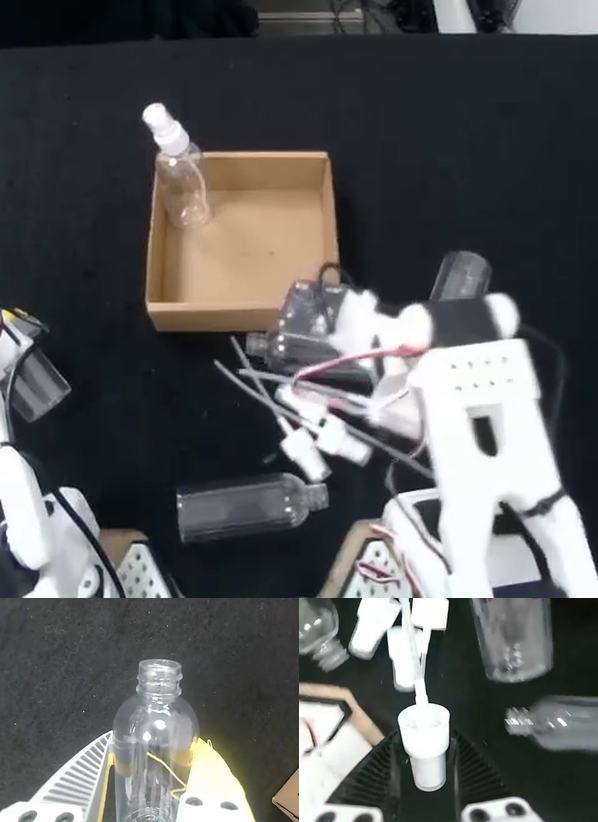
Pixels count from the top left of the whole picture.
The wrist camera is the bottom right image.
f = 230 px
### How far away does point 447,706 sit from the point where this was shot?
19.2 centimeters

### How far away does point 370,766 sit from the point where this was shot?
10.0 centimeters

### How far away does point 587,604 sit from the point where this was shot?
15.8 centimeters

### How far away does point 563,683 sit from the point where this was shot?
18.5 centimeters

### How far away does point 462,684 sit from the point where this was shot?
18.4 centimeters

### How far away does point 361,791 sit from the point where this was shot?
8.7 centimeters

